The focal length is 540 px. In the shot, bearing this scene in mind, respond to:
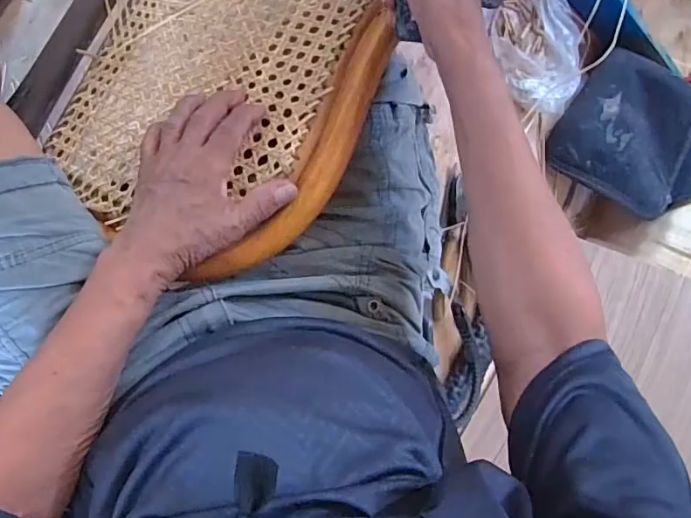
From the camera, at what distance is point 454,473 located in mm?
250

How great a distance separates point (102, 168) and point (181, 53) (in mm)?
124

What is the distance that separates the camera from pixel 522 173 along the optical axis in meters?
0.334

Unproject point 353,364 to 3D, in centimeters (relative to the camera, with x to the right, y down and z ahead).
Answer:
(0.6, 6.3, 32.3)

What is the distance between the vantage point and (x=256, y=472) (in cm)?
23.8

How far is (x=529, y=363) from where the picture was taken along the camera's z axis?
33.6 cm

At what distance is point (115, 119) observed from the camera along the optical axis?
1.430 ft

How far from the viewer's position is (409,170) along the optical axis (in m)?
0.460

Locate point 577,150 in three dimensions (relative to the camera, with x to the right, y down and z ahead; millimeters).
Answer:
(314, -139, 654)

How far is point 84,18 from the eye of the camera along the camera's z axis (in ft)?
1.450

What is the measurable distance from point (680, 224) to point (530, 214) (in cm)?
47.7

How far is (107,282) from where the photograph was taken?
34.0cm

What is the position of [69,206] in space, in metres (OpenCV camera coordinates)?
(-0.218, -0.044, 0.387)

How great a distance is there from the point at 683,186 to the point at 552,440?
53.3cm

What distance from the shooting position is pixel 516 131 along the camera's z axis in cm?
33.8

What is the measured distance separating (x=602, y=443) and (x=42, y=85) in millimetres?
538

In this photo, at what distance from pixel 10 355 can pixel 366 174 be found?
31.6 cm
